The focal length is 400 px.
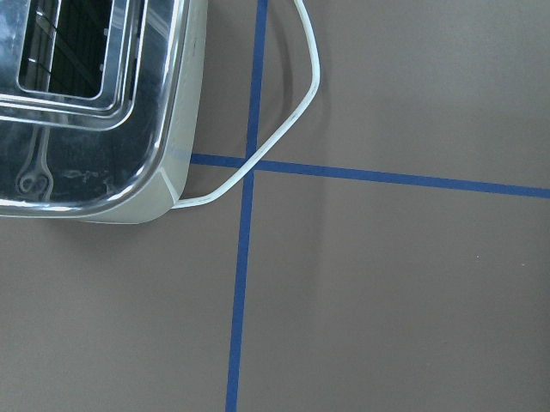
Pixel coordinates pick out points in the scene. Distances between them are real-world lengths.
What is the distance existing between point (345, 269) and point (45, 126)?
0.940ft

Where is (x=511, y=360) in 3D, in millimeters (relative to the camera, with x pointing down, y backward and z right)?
(157, -407, 243)

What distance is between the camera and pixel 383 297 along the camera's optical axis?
1.286 ft

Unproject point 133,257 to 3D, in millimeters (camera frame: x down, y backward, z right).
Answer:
(45, -360, -128)

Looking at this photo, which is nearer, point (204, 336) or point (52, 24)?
point (52, 24)

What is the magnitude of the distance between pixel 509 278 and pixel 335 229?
0.629ft

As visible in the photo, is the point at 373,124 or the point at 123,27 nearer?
the point at 123,27

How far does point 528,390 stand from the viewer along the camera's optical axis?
1.340ft

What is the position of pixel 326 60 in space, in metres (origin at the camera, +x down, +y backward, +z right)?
(-0.147, -0.398, 0.051)

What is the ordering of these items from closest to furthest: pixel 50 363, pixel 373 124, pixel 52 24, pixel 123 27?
pixel 123 27 → pixel 52 24 → pixel 50 363 → pixel 373 124

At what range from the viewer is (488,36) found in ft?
1.394

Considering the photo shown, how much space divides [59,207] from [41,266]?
202 mm

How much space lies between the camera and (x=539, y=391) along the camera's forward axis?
410mm

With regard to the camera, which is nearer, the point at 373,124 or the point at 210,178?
the point at 210,178

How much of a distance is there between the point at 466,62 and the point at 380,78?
0.098 meters

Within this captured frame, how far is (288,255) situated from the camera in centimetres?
38.1

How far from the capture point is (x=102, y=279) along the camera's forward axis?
13.99 inches

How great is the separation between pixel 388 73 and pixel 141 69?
289 millimetres

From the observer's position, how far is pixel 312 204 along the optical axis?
1.271 feet

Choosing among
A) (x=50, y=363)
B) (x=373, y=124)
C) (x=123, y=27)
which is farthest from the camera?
(x=373, y=124)

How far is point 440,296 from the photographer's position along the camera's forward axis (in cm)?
40.0

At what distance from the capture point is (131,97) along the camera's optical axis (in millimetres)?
190

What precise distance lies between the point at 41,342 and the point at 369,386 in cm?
30.2
